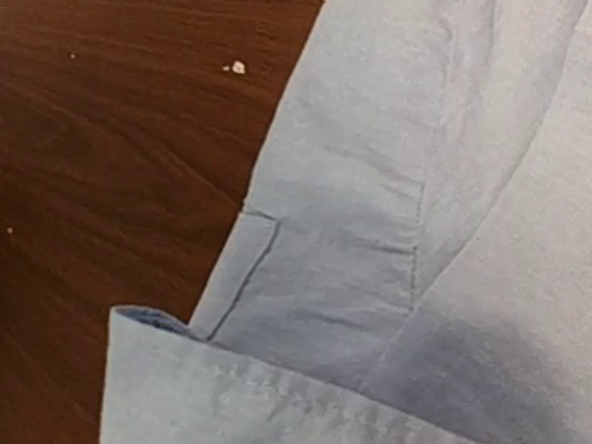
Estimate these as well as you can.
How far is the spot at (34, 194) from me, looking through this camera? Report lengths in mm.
Looks like 271 mm.
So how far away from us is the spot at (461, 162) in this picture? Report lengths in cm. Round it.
Roughly 16 cm.
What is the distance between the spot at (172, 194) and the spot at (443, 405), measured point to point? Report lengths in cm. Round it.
~14 cm
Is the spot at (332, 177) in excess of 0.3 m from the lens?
no
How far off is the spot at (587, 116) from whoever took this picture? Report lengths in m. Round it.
Roughly 0.15 m from the viewpoint.
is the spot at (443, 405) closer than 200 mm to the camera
yes
